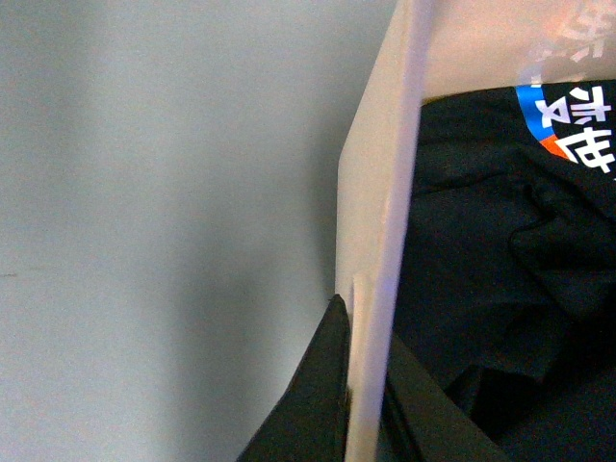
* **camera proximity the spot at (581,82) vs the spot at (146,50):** the spot at (581,82)
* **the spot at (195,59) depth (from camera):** 304 mm
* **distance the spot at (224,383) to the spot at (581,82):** 318 mm
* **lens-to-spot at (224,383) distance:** 291 mm
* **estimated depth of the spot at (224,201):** 297 mm
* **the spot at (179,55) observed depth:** 304 mm
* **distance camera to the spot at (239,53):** 302 mm
